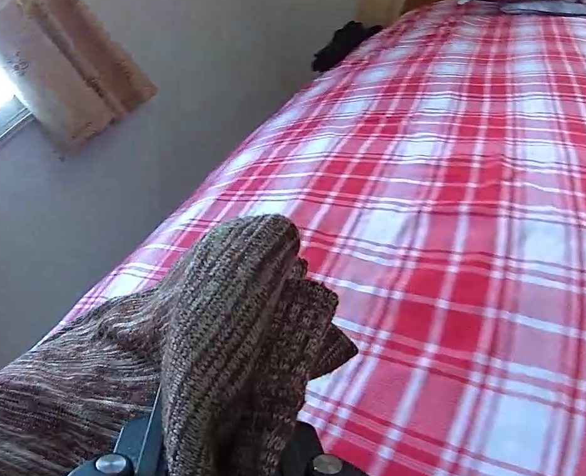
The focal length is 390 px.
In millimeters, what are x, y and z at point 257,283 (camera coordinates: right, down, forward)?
(-10, 13, 110)

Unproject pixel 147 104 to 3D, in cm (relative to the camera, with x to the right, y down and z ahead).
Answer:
(-51.5, -51.4, 129.9)

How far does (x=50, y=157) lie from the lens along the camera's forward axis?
1.061 m

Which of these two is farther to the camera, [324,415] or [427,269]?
[427,269]

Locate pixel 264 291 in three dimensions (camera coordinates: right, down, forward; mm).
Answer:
(-8, 15, 108)

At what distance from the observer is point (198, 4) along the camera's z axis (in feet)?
4.685

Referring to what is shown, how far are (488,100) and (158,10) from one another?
131.7 cm

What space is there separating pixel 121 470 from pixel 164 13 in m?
1.641

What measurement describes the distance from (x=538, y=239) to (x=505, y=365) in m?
0.123

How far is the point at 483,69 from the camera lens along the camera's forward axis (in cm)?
62.9

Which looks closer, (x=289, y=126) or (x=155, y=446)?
(x=155, y=446)

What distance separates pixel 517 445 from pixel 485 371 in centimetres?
5.9

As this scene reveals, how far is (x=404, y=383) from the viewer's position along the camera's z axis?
0.251m

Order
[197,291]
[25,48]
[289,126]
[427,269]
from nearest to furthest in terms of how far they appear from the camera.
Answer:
[197,291], [427,269], [289,126], [25,48]

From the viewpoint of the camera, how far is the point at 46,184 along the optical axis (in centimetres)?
105.9

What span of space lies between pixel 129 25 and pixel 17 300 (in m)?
1.084

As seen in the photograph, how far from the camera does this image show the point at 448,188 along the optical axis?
39.4 cm

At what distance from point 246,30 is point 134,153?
864 mm

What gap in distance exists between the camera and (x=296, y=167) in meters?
0.563

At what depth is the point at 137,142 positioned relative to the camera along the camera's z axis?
4.199 ft

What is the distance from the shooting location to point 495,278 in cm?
28.1

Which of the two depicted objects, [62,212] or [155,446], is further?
[62,212]

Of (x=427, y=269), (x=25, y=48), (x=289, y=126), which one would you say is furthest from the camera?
(x=25, y=48)
